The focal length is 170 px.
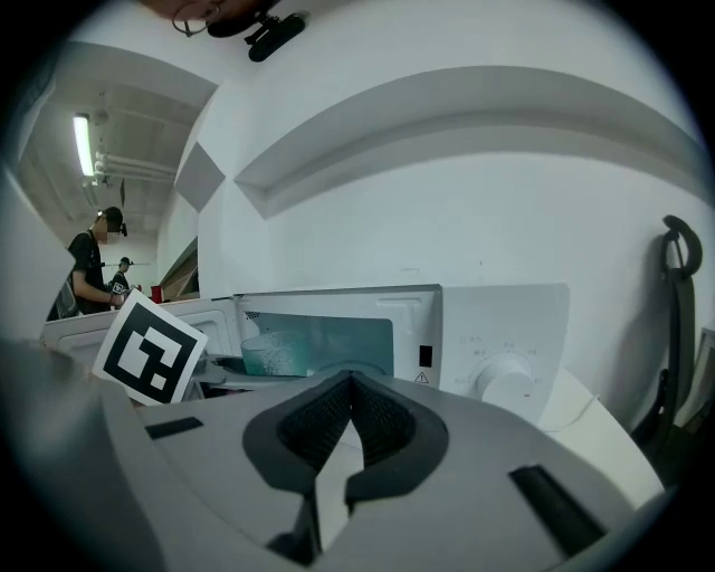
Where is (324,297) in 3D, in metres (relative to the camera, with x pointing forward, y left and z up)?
(0.187, 0.037, -0.014)

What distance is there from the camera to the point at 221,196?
1.697 feet

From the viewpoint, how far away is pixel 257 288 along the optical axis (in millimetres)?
625

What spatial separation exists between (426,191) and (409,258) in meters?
0.18

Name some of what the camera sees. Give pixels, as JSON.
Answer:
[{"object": "dark hooked handle", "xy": [680, 324]}, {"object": "cup", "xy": [277, 356]}, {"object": "person", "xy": [89, 264]}]

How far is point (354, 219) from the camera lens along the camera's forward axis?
0.48 m

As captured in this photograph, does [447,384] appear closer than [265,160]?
Yes

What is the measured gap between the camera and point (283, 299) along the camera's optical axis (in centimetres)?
22.1

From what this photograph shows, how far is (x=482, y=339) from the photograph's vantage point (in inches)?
3.76

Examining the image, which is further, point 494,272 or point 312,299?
point 494,272

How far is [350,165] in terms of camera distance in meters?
0.47

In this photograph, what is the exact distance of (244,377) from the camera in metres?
0.12

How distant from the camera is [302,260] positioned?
0.58m

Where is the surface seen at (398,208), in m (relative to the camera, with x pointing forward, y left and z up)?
(0.424, -0.110, 0.207)

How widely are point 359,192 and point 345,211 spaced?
70mm

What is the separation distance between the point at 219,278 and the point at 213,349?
1.378ft

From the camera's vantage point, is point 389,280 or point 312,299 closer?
point 312,299

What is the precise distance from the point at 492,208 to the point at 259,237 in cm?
80.7
